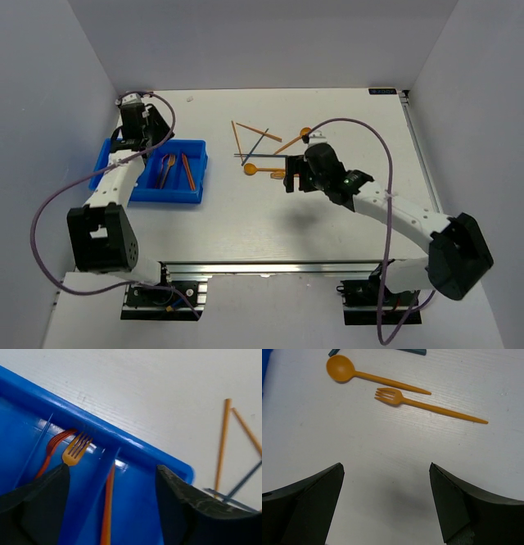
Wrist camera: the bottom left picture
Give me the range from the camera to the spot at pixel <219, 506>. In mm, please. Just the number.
80
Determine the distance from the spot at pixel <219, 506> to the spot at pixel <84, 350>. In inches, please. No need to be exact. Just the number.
11
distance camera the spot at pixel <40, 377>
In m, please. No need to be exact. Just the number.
0.28
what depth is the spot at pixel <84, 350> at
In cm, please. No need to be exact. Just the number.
30
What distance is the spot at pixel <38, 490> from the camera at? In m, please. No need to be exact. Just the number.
0.10
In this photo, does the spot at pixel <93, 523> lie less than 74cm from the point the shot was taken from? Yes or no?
yes
